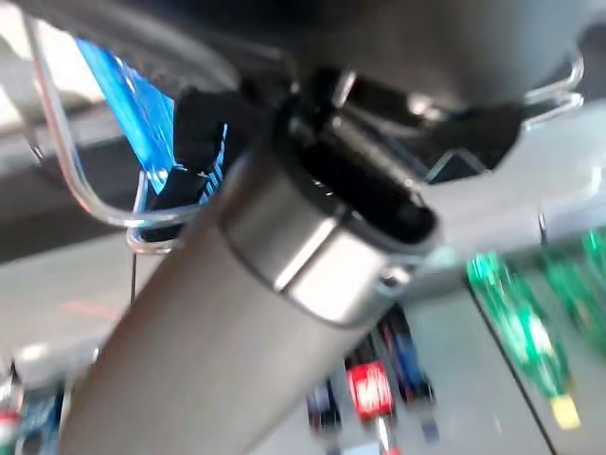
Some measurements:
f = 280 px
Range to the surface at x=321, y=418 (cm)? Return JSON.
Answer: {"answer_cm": 50.2}
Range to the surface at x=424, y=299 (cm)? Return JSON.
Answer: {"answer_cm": 61.4}
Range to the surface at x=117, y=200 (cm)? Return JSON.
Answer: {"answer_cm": 66.5}
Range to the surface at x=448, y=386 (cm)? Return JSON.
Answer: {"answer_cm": 53.9}
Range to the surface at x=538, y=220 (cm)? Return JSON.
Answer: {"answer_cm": 39.2}
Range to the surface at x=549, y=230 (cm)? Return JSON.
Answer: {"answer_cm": 40.5}
